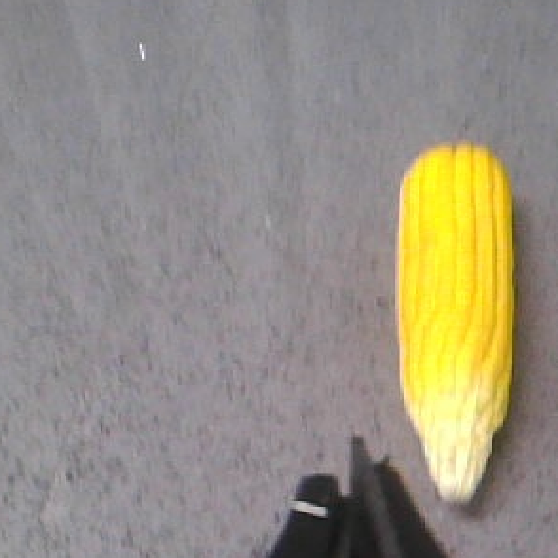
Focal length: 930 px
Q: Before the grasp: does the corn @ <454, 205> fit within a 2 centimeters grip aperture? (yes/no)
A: No.
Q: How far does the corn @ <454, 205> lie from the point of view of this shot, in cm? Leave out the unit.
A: 40.4
